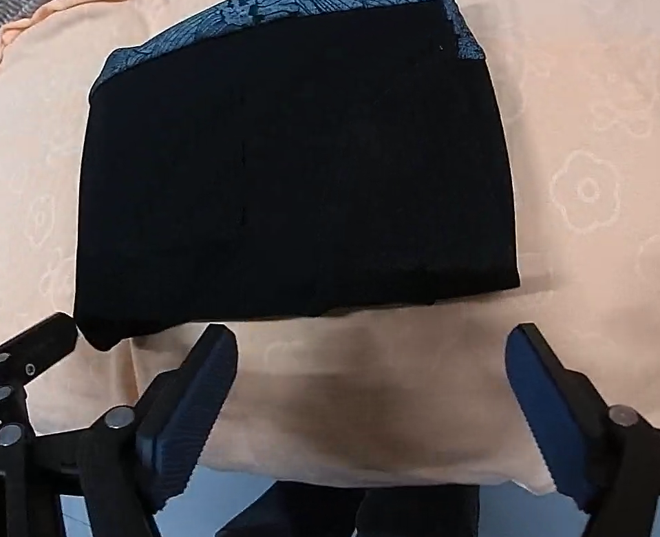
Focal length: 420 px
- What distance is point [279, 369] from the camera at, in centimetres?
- 27.8 cm or so.
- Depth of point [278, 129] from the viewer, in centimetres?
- About 20.8 cm.
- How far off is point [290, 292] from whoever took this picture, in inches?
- It's 8.1 in away.
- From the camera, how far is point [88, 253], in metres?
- It's 0.258 m away.
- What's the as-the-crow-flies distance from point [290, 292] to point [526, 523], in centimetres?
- Somewhere around 82.6 cm.
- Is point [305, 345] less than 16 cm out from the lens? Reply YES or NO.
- NO
